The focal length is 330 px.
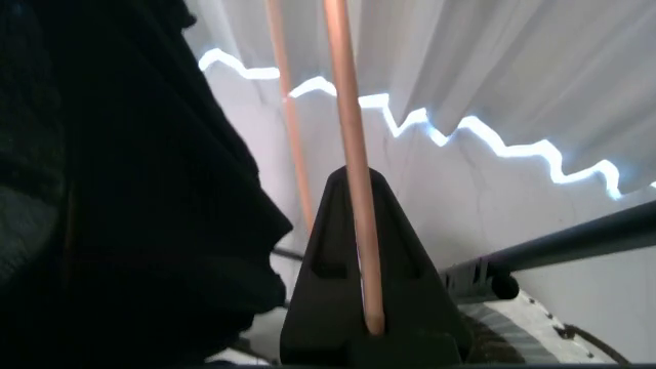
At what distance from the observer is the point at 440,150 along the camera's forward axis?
3.814 feet

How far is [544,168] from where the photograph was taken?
1.164m

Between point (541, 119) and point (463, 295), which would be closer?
point (463, 295)

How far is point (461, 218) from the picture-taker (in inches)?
43.21

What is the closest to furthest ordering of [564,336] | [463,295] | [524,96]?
[463,295], [564,336], [524,96]

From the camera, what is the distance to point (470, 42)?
0.832m

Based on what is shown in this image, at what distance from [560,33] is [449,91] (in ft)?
1.005

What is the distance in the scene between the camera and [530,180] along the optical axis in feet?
3.767

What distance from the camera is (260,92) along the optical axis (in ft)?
4.082

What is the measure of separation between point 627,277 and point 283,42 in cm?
134.7

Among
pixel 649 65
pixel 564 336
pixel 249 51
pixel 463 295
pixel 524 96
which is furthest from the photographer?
pixel 249 51

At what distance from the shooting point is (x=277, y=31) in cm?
103.9

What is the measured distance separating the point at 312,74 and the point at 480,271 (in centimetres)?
106.5

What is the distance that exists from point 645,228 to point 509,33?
77.6 centimetres

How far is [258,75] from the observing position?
1268 mm

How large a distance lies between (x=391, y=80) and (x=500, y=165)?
19.49 inches

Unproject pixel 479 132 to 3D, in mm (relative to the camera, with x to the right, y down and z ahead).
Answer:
(547, -187, 1179)

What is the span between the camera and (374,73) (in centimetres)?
109.6

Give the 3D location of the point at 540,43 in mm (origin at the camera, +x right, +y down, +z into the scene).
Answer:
(530, -350, 809)

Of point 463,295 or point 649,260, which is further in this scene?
point 649,260

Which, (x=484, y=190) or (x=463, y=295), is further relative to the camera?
(x=484, y=190)

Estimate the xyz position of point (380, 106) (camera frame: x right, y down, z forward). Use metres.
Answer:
(0.198, -0.286, 1.203)

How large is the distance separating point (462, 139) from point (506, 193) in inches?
9.32
